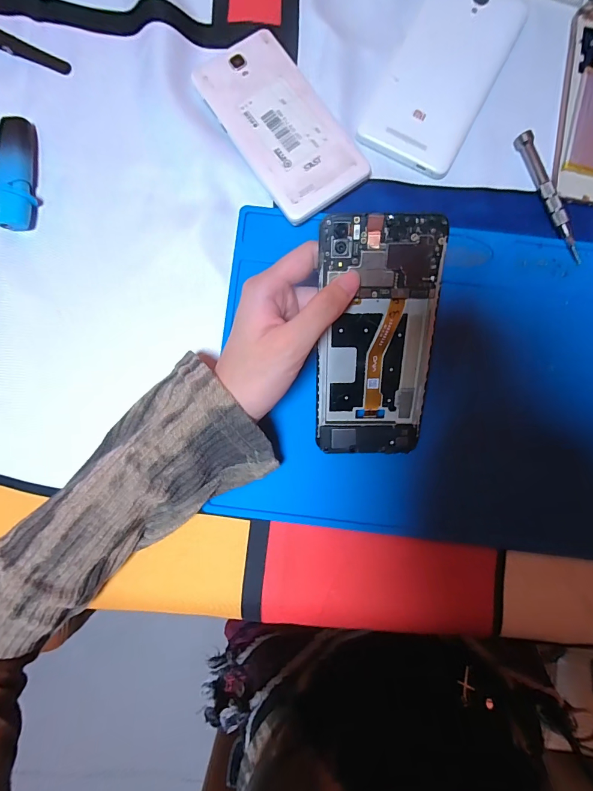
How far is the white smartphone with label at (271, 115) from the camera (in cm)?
26.7
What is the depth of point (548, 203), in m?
0.261
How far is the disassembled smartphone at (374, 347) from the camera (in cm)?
22.4
